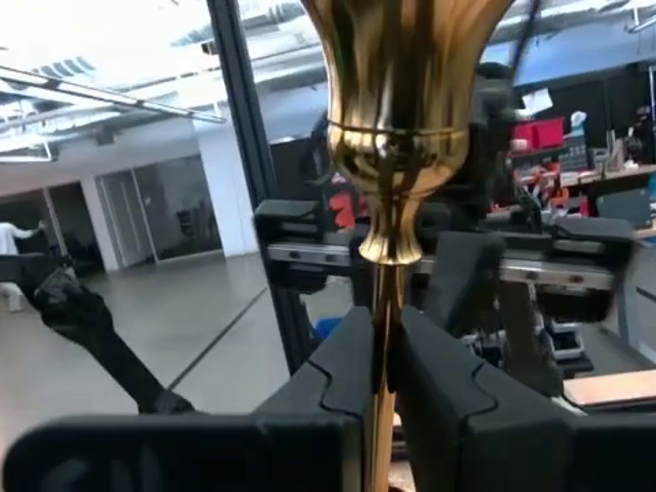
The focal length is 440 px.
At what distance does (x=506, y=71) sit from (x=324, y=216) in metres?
0.112

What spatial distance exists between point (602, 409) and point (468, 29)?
0.845 meters

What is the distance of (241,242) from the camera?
19.321 feet

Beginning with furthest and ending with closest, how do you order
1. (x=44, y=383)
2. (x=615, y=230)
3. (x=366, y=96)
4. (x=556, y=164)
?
1. (x=44, y=383)
2. (x=556, y=164)
3. (x=615, y=230)
4. (x=366, y=96)

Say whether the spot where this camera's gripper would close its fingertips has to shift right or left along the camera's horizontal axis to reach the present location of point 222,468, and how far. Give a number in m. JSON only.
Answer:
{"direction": "left", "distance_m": 0.021}

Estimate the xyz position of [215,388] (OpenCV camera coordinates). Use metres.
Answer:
(-0.753, 0.955, 2.968)

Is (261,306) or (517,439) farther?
(261,306)

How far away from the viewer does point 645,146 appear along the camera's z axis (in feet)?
13.774

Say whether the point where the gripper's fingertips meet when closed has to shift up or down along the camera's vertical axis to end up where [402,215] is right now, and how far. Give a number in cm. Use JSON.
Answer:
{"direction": "up", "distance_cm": 2.6}

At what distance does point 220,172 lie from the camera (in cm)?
575.1

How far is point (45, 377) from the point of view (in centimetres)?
366.8

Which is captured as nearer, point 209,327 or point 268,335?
point 268,335

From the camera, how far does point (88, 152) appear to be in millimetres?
5409

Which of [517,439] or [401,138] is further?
[401,138]

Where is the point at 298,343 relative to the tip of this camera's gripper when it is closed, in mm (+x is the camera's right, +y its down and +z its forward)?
(-59, 135, 594)

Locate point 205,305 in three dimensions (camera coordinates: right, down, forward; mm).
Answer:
(-1320, 644, 4818)

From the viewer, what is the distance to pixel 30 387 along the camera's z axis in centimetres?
353.0

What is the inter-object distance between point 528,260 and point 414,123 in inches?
6.24

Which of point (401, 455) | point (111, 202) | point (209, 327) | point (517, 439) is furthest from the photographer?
point (111, 202)

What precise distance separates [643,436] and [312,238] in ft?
0.709

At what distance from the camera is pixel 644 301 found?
3137 mm

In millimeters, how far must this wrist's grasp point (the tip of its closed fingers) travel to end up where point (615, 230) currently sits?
156

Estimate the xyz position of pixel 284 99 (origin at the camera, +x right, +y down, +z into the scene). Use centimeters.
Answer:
(-45.8, -156.8, 476.1)

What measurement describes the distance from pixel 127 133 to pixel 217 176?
3.879 feet

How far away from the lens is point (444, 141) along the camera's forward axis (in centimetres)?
8.4

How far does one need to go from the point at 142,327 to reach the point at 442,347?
4.849 m

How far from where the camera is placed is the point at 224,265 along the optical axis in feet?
19.973
